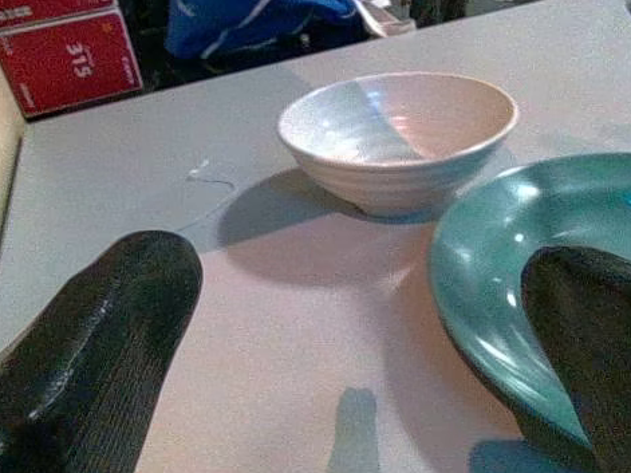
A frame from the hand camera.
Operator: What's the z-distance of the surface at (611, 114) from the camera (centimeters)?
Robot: 45.5 centimeters
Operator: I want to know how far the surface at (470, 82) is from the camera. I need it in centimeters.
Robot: 38.6 centimeters
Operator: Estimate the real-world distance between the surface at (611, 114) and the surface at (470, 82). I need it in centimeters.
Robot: 15.7 centimeters
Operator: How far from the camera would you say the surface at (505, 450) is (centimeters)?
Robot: 21.8 centimeters
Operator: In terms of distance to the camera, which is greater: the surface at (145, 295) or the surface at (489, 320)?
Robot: The surface at (489, 320)
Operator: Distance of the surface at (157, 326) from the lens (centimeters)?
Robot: 8.2 centimeters
